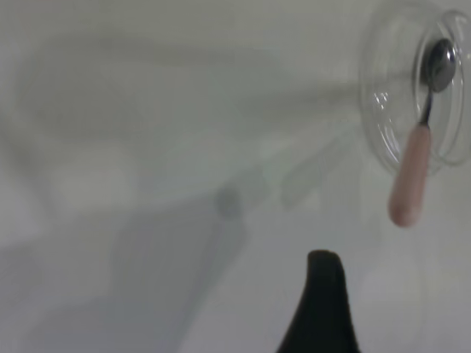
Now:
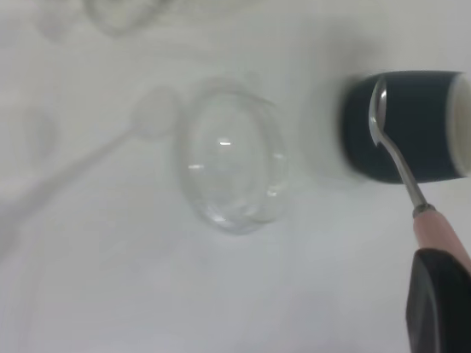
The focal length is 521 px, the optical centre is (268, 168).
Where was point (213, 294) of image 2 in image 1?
[378, 232]
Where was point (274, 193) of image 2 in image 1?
[448, 144]
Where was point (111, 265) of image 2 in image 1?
[292, 150]
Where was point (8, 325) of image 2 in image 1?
[191, 170]
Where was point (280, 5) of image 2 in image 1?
out of view
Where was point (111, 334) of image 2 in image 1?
[280, 230]
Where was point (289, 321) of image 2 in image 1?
[442, 301]
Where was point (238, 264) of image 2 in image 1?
hidden
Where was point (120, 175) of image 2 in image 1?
[317, 52]
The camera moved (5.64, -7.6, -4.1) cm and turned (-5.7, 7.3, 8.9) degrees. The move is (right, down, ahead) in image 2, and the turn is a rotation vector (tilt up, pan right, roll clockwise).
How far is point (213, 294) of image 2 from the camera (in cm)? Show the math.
In image 1: (378, 232)
Lens distortion: small
Corrected for the turn = (378, 232) rotated by (5.7, -7.3, -8.9) degrees = (314, 167)
Shift in y = 167 − 294 = -127 px
Pixels from centre = 167 − 168 = -1 px
Depth = (focal length × move down − pixels from centre × move ahead) / shift = (521 × (-7.6) − (-1) × (-4.1)) / (-127) = (-3959.6 − 4.1) / (-127) = -3963.7 / (-127) = 31.2 cm
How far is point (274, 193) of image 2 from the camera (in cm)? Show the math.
In image 1: (448, 144)
Lens distortion: small
Corrected for the turn = (448, 144) rotated by (5.7, -7.3, -8.9) degrees = (369, 71)
Shift in y = 71 − 193 = -122 px
Pixels from centre = 71 − 168 = -97 px
Depth = (focal length × move down − pixels from centre × move ahead) / shift = (521 × (-7.6) − (-97) × (-4.1)) / (-122) = (-3959.6 − 397.7) / (-122) = -4357.3 / (-122) = 35.7 cm
